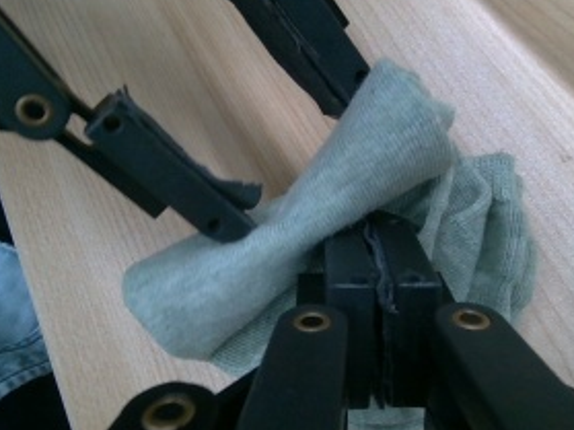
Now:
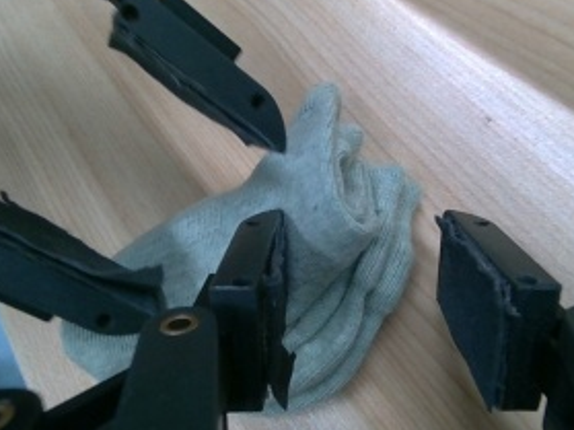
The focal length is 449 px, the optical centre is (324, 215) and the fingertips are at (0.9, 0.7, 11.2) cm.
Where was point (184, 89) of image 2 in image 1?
[299, 54]
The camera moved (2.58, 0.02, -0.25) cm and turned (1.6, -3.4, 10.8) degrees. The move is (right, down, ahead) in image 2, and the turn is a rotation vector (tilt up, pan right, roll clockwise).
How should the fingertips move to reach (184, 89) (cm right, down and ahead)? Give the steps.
Same point in image 1: (299, 54)
Lens distortion: small
Without the rotation = (299, 54) rotated by (-1.6, 3.4, -10.8) degrees = (297, 73)
Disparity in x = 297 − 184 = 113 px
Pixels from centre = 297 − 324 = -27 px
Depth = (focal length × move right − pixels from centre × move ahead) / disparity = (449 × 2.58 − (-27) × (-0.25)) / 113 = (1158.42 − 6.75) / 113 = 1151.67 / 113 = 10.2 cm
Right of the camera = (x − centre x) × depth / focal length = (184 − 324) × 10.2 / 449 = -3.2 cm
Down from the camera = (y − centre y) × depth / focal length = (89 − 215) × 10.2 / 449 = -2.9 cm
Offset = (right, down, depth) − fingertips = (-3.2, -2.9, 10.2) − (0.9, 0.7, 11.2) = (-4.1, -3.6, -1.0) cm
Would the fingertips close on that exact spot? no
